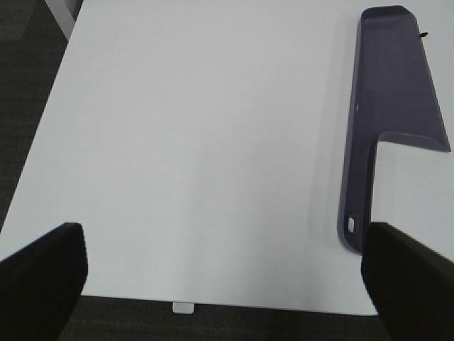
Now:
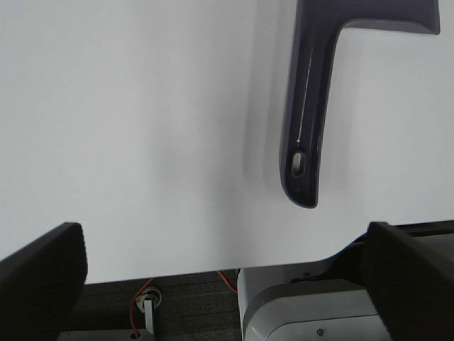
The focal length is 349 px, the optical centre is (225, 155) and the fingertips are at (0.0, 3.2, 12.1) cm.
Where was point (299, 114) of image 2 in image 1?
[352, 187]
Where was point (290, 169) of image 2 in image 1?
[347, 228]
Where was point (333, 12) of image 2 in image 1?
[372, 127]
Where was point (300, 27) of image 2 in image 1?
[350, 133]
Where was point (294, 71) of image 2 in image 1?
[348, 161]
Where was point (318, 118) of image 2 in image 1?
[367, 193]
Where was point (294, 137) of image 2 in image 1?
[349, 205]
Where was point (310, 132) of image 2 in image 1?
[361, 205]
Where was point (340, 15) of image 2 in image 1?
[377, 129]
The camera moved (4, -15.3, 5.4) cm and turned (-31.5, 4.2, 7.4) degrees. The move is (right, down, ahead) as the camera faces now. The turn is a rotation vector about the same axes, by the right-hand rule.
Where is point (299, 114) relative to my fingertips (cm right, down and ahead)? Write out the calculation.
In image 1: (352, 187)
Lens distortion: small
Without the rotation = (352, 187) rotated by (31.5, -4.2, -7.4) degrees = (327, -33)
Disparity in y = -33 − 114 = -147 px
Pixels from centre = -33 − 155 = -188 px
Depth = (focal length × move down − pixels from centre × move ahead) ÷ disparity = (349 × (-15.3) − (-188) × 5.4) ÷ (-147) = (-5339.7 − (-1015.2)) ÷ (-147) = -4324.5 ÷ (-147) = 29.4 cm
Right of the camera = (x − centre x) × depth ÷ focal length = (299 − 225) × 29.4 ÷ 349 = 6.2 cm
Down from the camera = (y − centre y) × depth ÷ focal length = (114 − 155) × 29.4 ÷ 349 = -3.5 cm
Offset = (right, down, depth) − fingertips = (6.2, -3.5, 29.4) − (0.0, 3.2, 12.1) = (6.2, -6.7, 17.3) cm
Would closing now pinch that exact spot? no
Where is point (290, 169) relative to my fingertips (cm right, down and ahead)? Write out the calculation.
In image 1: (347, 228)
Lens distortion: small
Without the rotation = (347, 228) rotated by (31.5, -4.2, -7.4) degrees = (320, 15)
Disparity in y = 15 − 169 = -154 px
Pixels from centre = 15 − 155 = -140 px
Depth = (focal length × move down − pixels from centre × move ahead) ÷ disparity = (349 × (-15.3) − (-140) × 5.4) ÷ (-154) = (-5339.7 − (-756)) ÷ (-154) = -4583.7 ÷ (-154) = 29.8 cm
Right of the camera = (x − centre x) × depth ÷ focal length = (290 − 225) × 29.8 ÷ 349 = 5.6 cm
Down from the camera = (y − centre y) × depth ÷ focal length = (169 − 155) × 29.8 ÷ 349 = 1.2 cm
Offset = (right, down, depth) − fingertips = (5.6, 1.2, 29.8) − (0.0, 3.2, 12.1) = (5.6, -2.0, 17.7) cm
Would closing now pinch that exact spot? no
